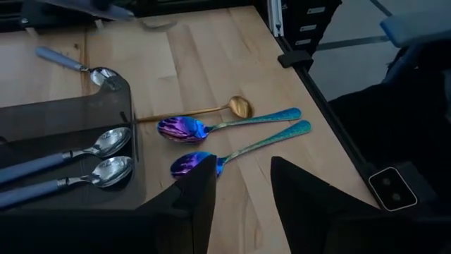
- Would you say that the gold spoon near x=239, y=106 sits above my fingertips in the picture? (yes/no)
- Yes.
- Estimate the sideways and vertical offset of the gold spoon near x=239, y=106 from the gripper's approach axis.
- 0.8cm right, 2.5cm down.
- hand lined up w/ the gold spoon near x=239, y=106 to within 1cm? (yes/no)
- No.
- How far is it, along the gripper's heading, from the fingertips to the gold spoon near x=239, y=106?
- 22.1cm.
